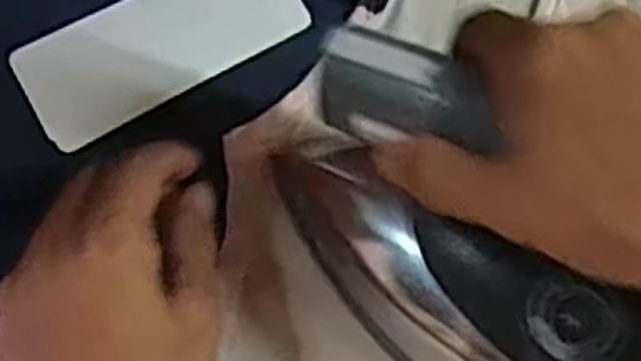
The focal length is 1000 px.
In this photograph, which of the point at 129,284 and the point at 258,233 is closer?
the point at 129,284

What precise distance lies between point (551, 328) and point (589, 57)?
10.2 centimetres

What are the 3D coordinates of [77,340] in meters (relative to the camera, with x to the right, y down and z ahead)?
(-0.077, 0.050, 0.312)

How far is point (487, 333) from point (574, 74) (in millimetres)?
121

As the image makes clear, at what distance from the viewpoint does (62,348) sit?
0.32 metres

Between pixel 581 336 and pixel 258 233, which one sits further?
pixel 258 233

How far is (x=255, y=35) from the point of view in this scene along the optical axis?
0.43 metres

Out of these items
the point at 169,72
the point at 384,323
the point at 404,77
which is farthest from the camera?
the point at 169,72

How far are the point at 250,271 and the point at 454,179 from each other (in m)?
0.14

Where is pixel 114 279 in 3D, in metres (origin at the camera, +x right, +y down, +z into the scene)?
(-0.065, 0.031, 0.313)

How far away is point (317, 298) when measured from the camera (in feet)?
1.30

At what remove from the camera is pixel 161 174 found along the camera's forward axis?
0.35m

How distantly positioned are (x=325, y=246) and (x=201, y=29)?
0.11 metres

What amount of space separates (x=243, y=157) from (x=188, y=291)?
3.66 inches

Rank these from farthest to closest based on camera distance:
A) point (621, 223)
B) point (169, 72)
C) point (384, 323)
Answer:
point (169, 72), point (384, 323), point (621, 223)

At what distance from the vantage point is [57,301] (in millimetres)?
318

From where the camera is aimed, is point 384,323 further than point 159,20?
No

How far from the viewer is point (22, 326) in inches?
12.99

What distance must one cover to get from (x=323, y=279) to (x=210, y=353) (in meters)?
0.09

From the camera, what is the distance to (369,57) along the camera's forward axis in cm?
30.5

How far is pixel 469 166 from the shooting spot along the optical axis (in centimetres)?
27.8

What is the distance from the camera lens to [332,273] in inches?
15.41

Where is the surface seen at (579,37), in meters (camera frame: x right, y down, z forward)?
(0.068, -0.038, 0.271)
